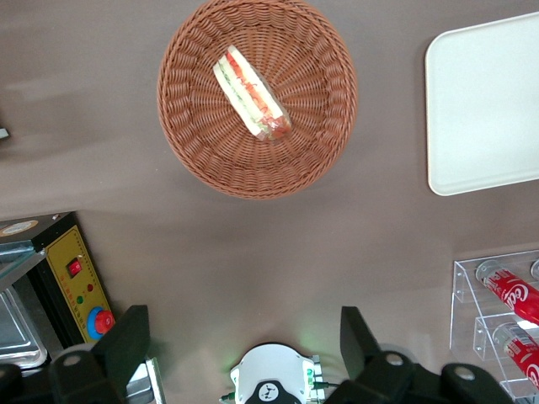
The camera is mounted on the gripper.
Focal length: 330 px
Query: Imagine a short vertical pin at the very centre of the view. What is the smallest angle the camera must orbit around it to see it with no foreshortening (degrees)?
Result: About 69°.
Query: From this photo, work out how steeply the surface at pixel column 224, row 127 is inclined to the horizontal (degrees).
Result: About 2°.
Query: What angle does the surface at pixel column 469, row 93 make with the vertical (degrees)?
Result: About 90°.
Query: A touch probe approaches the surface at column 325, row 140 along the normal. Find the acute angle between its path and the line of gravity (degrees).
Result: About 59°.
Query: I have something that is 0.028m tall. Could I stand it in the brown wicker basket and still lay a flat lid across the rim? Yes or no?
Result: Yes.
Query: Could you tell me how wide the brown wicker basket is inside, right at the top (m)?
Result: About 0.274m.
